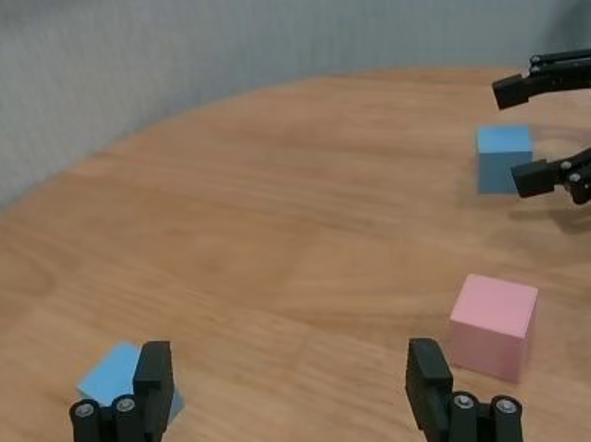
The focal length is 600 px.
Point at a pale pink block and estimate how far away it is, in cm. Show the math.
Location: (492, 317)
Opposite edges: (480, 372), (501, 280)
Size in pixels = √((501 - 480)² + (372 - 280)²) = 94 px
Real size ≈ 4.2 cm
Depth = focal length × real size / size in pixels = 600 × 4.2 / 94 = 26.8 cm
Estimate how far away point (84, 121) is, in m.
0.500
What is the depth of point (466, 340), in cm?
25.9
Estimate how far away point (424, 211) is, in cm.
36.5
